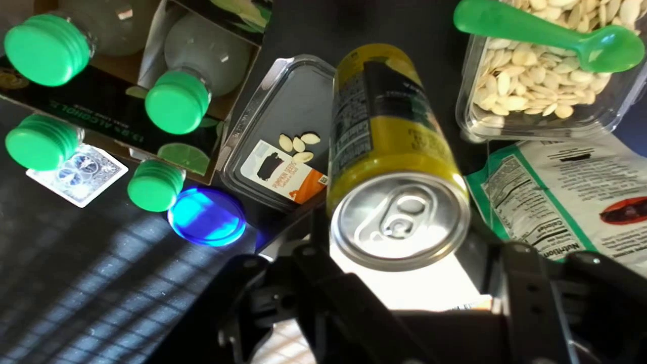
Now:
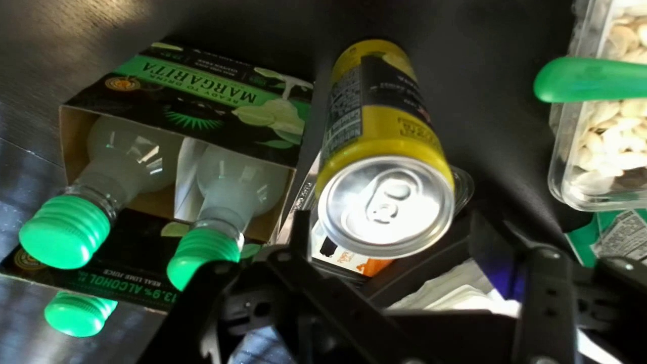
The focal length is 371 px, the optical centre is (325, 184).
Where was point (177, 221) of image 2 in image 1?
[140, 87]
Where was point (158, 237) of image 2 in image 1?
[123, 94]
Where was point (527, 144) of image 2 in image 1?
[443, 90]
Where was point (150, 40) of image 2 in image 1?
out of view
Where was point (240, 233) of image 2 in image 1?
[208, 91]
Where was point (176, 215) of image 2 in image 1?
[139, 82]
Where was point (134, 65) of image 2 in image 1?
out of view
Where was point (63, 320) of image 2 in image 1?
[24, 149]
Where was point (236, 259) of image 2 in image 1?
[205, 106]
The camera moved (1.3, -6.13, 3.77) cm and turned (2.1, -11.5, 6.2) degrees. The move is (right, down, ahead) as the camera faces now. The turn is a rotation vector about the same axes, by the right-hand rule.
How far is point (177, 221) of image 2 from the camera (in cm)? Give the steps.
In image 1: (140, 87)
Lens distortion: small
With the camera's turn undone = (140, 87) rotated by (-2.1, 11.5, -6.2) degrees = (219, 123)
Disparity in y = 123 - 221 = -98 px
Pixels from centre = 123 - 184 = -61 px
Depth = (focal length * move down - pixels from centre * move ahead) / disparity = (371 * (-6.13) - (-61) * 3.77) / (-98) = (-2274.23 - (-229.97)) / (-98) = -2044.26 / (-98) = 20.9 cm
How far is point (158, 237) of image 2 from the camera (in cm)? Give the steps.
In image 1: (123, 94)
Lens distortion: small
With the camera's turn undone = (123, 94) rotated by (-2.1, 11.5, -6.2) degrees = (205, 132)
Disparity in y = 132 - 237 = -105 px
Pixels from centre = 132 - 184 = -52 px
Depth = (focal length * move down - pixels from centre * move ahead) / disparity = (371 * (-6.13) - (-52) * 3.77) / (-105) = (-2274.23 - (-196.04)) / (-105) = -2078.19 / (-105) = 19.8 cm
